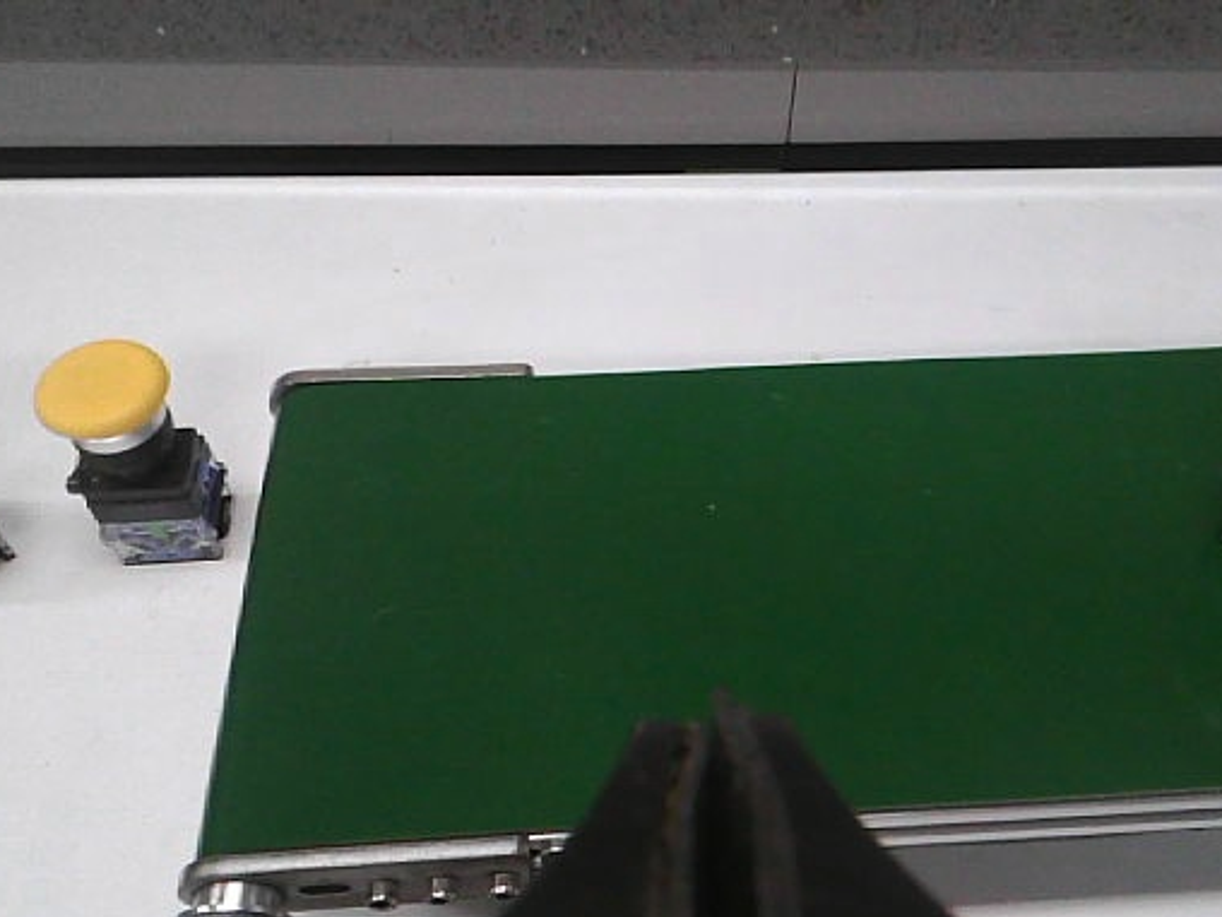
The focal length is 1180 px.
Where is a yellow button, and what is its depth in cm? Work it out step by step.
Position in the image: (104, 391)
Edges: (37, 389), (167, 389)
Apparent span = 167 - 37 = 130 px
True span ≈ 3.7 cm
Distance = focal length · true span / apparent span = 1180 · 3.7 / 130 = 33.6 cm
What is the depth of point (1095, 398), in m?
0.370
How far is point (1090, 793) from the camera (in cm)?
29.3
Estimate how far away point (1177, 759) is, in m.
0.298
